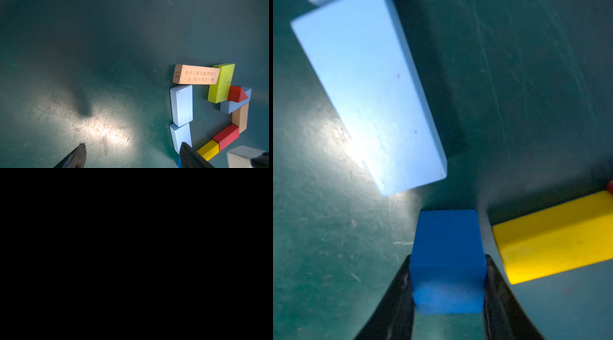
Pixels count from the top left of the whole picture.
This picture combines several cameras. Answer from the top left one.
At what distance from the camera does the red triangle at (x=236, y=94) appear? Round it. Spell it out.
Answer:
sixteen centimetres
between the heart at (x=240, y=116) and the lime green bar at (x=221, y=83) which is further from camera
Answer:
the heart
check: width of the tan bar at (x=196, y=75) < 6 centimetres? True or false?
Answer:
true
